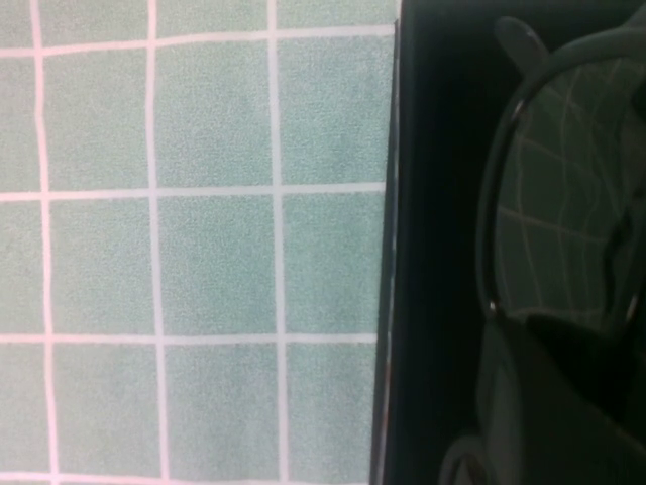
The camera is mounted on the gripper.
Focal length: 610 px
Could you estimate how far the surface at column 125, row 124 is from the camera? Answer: about 22.4 centimeters
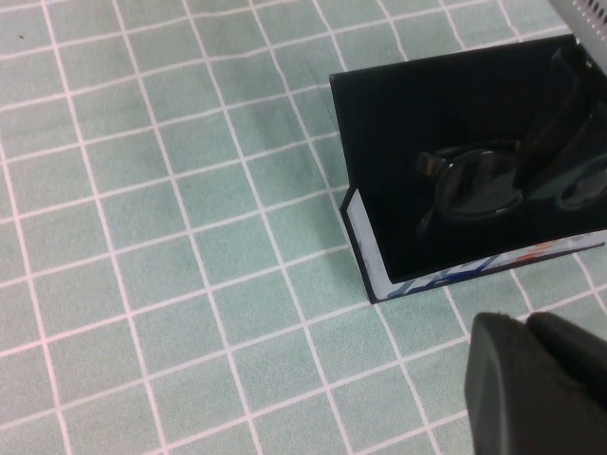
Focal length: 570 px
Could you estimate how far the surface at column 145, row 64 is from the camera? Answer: about 40.9 centimeters
